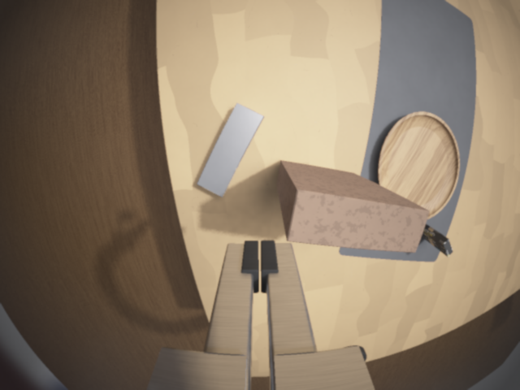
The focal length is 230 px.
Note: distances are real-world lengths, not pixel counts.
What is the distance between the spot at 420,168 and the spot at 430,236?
105 millimeters
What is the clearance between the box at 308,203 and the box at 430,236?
148 millimeters
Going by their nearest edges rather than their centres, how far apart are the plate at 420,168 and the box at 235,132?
158 millimeters
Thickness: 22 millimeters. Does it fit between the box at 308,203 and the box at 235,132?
Yes
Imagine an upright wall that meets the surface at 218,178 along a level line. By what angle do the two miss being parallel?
90 degrees
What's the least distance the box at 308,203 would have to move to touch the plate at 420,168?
32 millimeters
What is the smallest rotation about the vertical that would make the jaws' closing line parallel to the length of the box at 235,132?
62 degrees
